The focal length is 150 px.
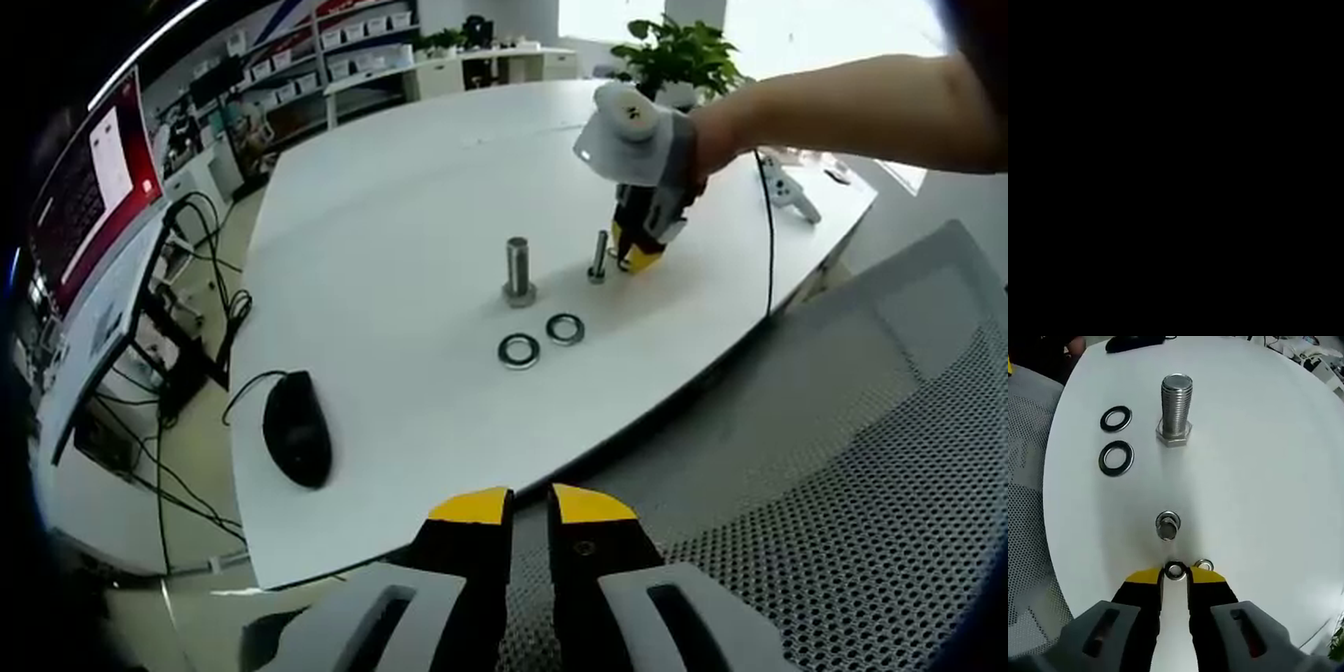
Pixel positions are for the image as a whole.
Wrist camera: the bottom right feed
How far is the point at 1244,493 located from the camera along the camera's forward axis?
0.128 metres

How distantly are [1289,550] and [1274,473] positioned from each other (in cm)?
9.0

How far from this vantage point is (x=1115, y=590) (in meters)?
0.117

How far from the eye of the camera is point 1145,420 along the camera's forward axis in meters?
0.129

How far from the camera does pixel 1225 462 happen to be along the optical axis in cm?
12.9

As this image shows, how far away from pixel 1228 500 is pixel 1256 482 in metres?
0.038

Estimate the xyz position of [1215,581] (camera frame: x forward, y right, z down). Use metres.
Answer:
(0.081, 0.025, 0.048)

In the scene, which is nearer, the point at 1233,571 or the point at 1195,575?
the point at 1195,575

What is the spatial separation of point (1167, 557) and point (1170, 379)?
0.132 metres

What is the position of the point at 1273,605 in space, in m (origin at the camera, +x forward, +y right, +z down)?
(0.123, 0.126, 0.128)

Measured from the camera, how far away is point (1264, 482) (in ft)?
0.428

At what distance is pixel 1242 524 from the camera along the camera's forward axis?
126mm

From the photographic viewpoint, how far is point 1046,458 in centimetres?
12.2

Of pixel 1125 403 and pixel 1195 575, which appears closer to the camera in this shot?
pixel 1195 575

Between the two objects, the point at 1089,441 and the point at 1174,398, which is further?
the point at 1089,441

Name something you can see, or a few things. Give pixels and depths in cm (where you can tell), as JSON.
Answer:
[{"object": "white worktop", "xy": [1272, 476], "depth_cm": 13.2}, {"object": "small washer", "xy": [1175, 571], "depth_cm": 12.0}, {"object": "thin threaded stud", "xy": [1167, 526]}]

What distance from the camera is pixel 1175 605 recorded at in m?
0.119

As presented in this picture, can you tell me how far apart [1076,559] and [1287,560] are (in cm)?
23.2
